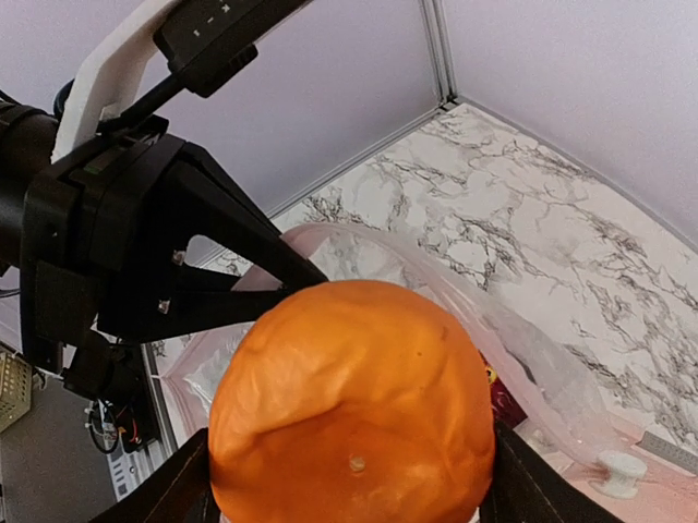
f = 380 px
In the wrist camera frame, the gripper points at the round orange toy fruit at 352,411 by going up.
